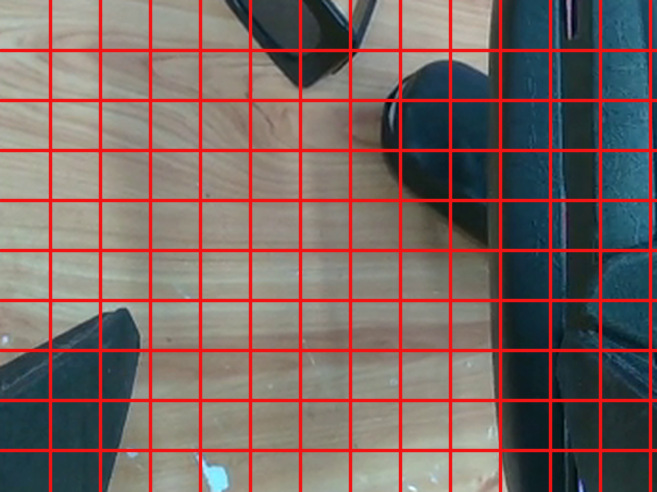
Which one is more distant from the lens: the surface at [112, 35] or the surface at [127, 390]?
surface at [112, 35]
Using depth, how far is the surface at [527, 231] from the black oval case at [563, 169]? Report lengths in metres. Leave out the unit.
0.014
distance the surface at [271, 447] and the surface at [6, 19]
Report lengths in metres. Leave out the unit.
0.172
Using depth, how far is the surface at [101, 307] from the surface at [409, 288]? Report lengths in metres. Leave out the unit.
0.125
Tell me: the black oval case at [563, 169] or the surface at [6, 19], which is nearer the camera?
black oval case at [563, 169]
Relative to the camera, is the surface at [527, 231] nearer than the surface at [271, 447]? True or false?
true
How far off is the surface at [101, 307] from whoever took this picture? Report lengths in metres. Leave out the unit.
0.240
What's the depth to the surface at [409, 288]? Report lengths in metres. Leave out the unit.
0.305
